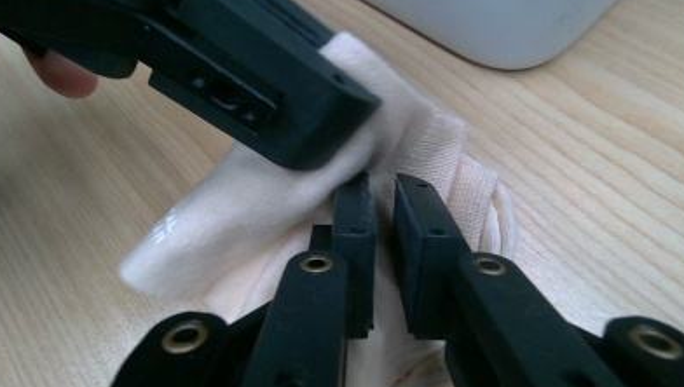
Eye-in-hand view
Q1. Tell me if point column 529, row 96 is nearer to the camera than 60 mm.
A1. no

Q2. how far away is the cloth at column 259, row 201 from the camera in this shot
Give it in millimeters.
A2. 82

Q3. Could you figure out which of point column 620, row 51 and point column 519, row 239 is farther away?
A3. point column 620, row 51

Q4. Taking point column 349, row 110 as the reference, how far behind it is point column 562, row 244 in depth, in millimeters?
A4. 47

